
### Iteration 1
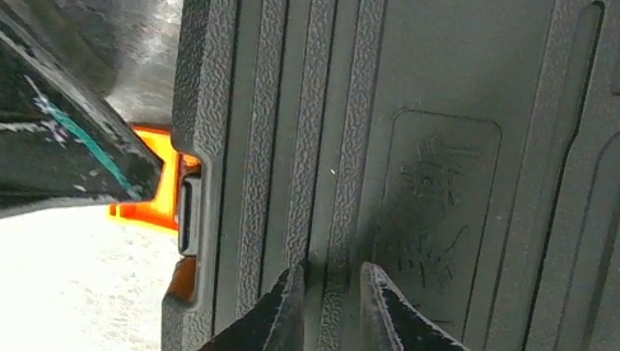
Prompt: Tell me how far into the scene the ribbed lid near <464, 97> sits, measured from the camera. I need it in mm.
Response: ~140 mm

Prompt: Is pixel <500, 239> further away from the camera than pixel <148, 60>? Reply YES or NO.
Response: NO

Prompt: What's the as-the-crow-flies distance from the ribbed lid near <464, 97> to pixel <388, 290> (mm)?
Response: ~55 mm


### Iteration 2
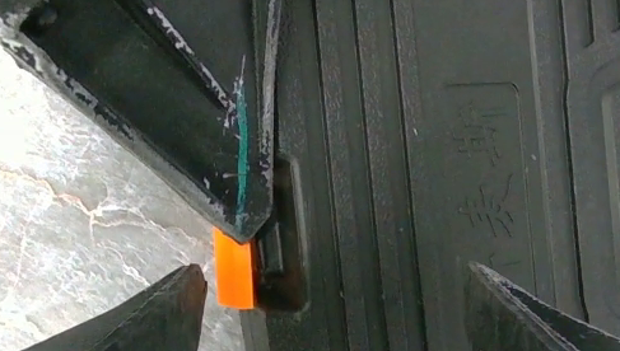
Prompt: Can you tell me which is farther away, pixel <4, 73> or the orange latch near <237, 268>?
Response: pixel <4, 73>

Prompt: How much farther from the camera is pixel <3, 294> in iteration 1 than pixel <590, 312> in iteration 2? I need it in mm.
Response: 34 mm

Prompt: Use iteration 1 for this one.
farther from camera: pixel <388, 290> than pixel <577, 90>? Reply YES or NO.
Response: NO

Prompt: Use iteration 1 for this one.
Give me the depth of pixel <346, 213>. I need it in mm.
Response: ~147 mm

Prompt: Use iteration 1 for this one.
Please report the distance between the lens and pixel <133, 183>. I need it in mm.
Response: ~150 mm

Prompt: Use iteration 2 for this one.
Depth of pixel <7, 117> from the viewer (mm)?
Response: ~196 mm

